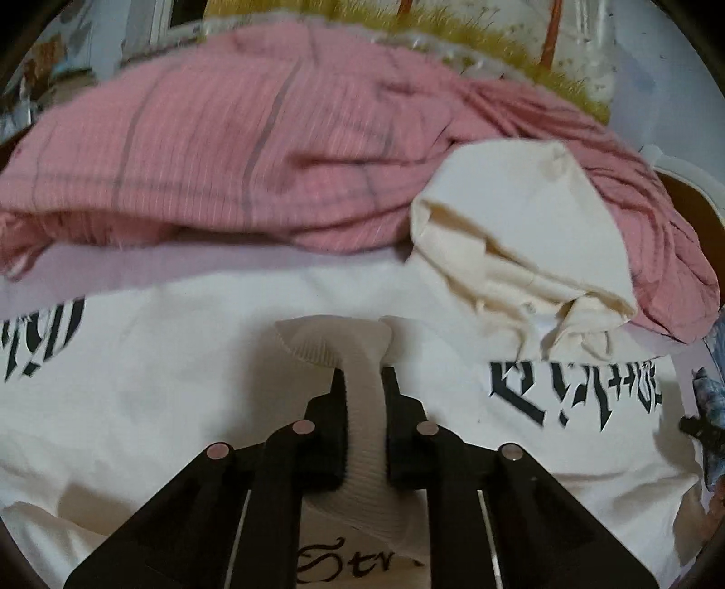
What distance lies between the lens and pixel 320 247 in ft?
0.82

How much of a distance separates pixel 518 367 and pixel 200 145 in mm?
300

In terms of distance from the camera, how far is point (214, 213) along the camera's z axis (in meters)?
0.19

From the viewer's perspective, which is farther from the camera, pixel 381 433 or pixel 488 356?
pixel 488 356

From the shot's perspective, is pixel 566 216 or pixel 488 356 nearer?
pixel 488 356

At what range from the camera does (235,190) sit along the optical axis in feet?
0.63

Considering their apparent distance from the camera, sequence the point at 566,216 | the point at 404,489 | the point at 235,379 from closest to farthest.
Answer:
1. the point at 404,489
2. the point at 235,379
3. the point at 566,216

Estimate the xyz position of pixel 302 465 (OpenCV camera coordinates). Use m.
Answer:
(-0.016, 0.045, 0.066)

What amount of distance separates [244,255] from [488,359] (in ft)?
0.73

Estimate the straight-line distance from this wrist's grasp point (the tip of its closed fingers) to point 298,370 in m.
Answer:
0.05

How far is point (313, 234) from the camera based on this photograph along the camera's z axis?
9.73 inches

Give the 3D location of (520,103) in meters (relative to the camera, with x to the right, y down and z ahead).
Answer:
(0.292, -0.361, 0.346)

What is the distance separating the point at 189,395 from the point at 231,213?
5.53 inches

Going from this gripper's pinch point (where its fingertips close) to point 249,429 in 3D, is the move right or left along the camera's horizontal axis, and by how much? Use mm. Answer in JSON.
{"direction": "left", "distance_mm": 60}

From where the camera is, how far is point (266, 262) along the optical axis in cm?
23.4

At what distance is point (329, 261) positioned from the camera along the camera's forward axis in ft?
0.82

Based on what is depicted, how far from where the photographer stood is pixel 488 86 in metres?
0.36

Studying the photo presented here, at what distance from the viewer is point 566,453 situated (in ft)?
0.48

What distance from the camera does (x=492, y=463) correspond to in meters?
0.06

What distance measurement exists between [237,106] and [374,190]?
0.486 ft

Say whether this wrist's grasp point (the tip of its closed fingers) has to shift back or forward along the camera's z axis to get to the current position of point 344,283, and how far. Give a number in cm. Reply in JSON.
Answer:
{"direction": "forward", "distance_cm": 7.7}

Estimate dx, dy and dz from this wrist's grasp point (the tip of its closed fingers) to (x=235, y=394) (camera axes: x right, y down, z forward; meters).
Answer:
(-0.071, 0.018, 0.012)

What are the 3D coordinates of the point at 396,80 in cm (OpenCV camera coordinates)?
(4.9, -29.5, 28.2)

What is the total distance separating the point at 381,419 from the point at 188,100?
0.25m

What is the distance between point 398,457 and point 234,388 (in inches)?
4.47

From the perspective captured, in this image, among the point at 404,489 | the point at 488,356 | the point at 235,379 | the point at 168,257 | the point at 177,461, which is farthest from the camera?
the point at 168,257

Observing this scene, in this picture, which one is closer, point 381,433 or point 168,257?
point 381,433
